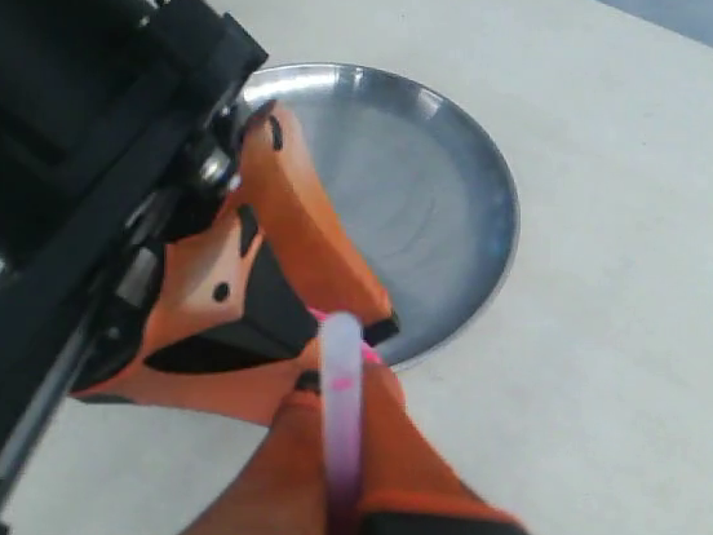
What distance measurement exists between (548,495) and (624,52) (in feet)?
1.285

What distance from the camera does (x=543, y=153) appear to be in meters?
0.478

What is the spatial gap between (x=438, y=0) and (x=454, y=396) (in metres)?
0.385

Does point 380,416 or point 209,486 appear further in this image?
point 209,486

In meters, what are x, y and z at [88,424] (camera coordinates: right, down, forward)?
(-0.146, 0.086, 0.347)

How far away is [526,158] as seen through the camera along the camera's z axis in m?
0.475

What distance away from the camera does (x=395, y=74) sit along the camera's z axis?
498 millimetres

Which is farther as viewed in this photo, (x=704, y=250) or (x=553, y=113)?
(x=553, y=113)

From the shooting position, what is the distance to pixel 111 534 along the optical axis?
31.7cm

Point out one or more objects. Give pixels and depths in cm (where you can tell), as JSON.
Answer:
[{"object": "thin pink stick", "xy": [344, 411]}, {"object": "plate", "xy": [441, 198], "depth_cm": 44.1}]

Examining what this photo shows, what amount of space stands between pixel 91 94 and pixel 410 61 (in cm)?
42.7

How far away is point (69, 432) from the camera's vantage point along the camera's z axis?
0.344 m

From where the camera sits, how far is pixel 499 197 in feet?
1.411

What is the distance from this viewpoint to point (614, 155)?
0.480 m

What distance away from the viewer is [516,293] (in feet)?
1.330

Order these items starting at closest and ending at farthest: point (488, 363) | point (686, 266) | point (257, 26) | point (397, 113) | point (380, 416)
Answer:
point (380, 416), point (488, 363), point (686, 266), point (397, 113), point (257, 26)

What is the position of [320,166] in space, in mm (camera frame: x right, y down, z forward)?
(-26, -73, 456)

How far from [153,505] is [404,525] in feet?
0.961
